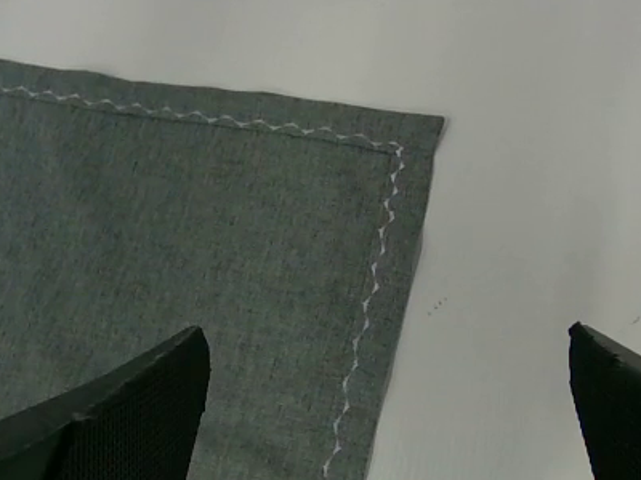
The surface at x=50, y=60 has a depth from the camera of 0.46 meters.
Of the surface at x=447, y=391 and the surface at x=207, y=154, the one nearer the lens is the surface at x=447, y=391.
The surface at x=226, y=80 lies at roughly 0.42 meters from the camera.
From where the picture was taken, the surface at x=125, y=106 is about 0.43 meters away.
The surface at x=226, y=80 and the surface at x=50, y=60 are 0.14 meters apart.
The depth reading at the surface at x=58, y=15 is 0.47 meters.
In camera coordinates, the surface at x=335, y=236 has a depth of 0.37 meters.
